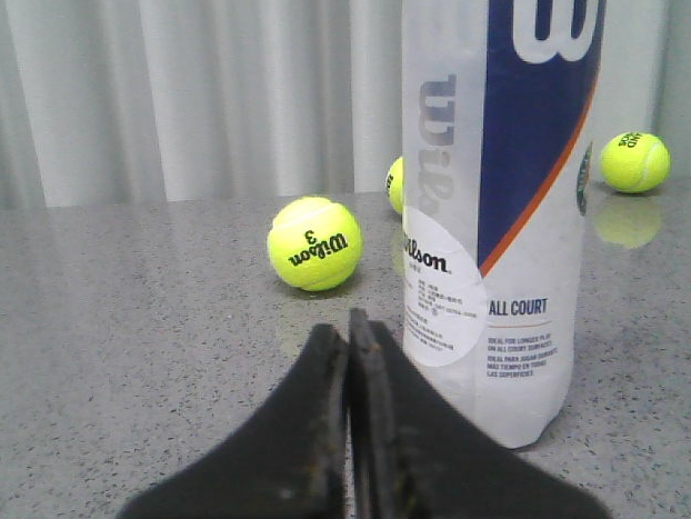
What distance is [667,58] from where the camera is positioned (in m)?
0.632

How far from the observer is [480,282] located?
0.209 metres

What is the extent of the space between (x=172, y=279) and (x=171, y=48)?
302 mm

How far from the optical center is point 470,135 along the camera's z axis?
0.624 ft

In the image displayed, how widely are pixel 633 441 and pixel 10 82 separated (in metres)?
0.684

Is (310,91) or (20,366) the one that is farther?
(310,91)

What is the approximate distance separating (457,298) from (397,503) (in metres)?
0.152

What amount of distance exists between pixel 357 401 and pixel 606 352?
0.803 ft

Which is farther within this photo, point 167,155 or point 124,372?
point 167,155

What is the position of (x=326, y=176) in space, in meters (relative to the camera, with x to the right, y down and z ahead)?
(-0.024, -0.104, 0.676)

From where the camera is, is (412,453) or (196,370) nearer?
(412,453)

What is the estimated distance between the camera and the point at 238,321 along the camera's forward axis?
36.1 cm

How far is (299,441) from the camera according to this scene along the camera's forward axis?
0.241 ft

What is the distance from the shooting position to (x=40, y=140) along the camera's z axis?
616 millimetres

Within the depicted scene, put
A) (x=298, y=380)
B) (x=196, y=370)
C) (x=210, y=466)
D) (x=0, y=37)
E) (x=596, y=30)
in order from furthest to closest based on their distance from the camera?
(x=0, y=37) → (x=196, y=370) → (x=596, y=30) → (x=298, y=380) → (x=210, y=466)

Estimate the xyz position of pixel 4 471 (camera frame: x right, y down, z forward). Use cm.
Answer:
(-14.8, 9.2, 24.2)

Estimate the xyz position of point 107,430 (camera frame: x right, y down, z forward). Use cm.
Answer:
(-11.3, 8.1, 26.5)

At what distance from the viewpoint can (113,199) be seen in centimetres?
67.4

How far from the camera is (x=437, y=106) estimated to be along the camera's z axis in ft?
0.636

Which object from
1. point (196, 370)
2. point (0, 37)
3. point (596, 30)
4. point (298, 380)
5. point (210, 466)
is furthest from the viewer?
point (0, 37)

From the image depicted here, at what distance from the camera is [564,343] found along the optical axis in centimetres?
22.5

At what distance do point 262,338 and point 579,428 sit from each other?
18.1 centimetres

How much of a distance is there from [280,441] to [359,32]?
58.8 centimetres
